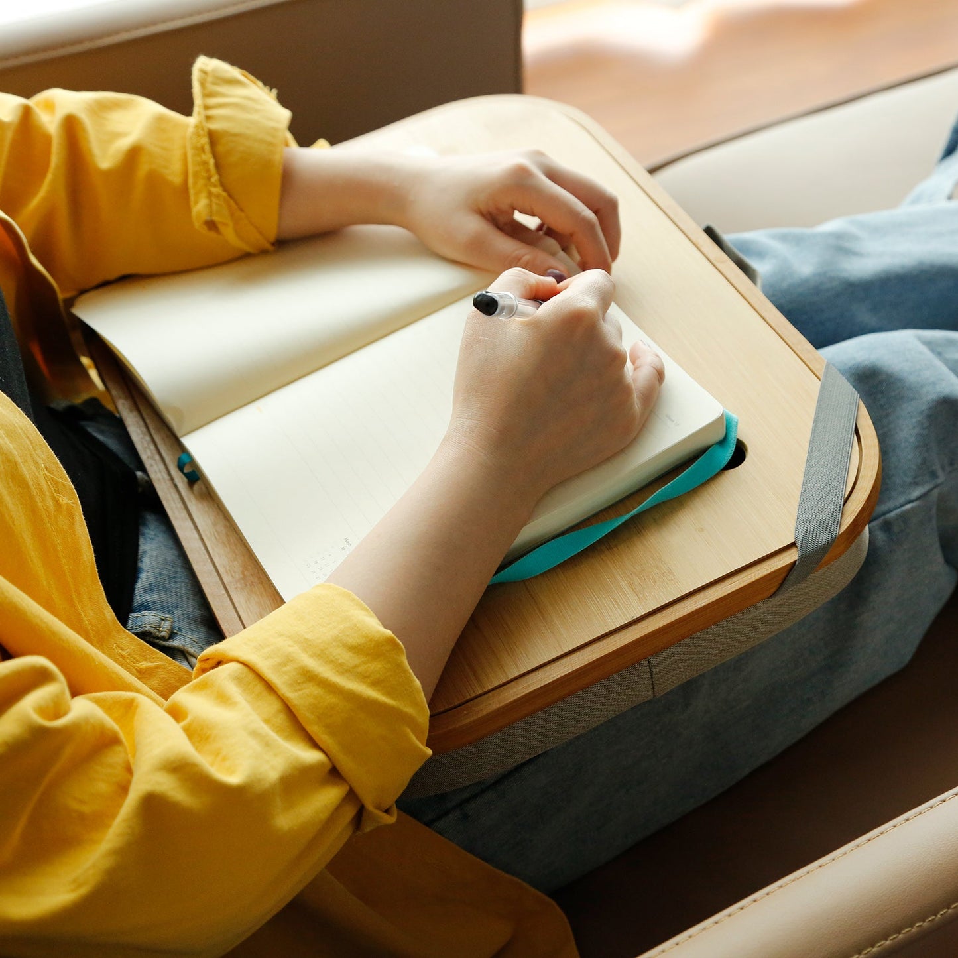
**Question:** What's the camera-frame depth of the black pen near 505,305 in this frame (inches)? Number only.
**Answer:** 22.6

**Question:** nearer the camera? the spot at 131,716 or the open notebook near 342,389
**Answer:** spot at 131,716

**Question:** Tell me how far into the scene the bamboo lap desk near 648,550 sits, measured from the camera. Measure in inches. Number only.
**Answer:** 22.0

